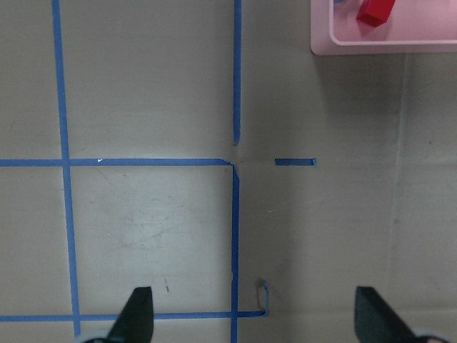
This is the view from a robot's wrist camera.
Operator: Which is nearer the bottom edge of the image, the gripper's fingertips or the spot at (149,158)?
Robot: the gripper's fingertips
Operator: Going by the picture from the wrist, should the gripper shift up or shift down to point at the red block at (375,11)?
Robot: up
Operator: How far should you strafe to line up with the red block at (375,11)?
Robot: right by 17 centimetres
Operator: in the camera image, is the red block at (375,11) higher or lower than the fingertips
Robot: higher
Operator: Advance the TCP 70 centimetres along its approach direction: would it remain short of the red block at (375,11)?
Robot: no
